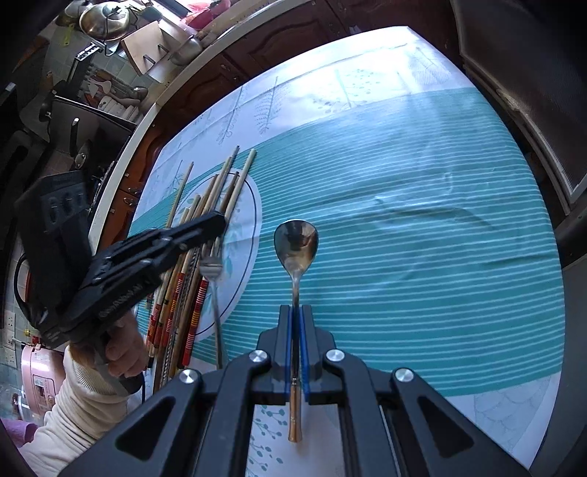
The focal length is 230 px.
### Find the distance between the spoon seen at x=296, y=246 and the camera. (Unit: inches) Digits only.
4.9

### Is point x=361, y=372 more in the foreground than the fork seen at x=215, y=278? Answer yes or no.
Yes.

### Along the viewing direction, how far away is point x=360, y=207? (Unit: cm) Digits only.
14.8

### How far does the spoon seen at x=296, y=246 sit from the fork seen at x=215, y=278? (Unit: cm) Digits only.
11.0

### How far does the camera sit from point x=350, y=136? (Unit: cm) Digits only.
17.3

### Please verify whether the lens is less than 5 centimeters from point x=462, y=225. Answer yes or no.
No.

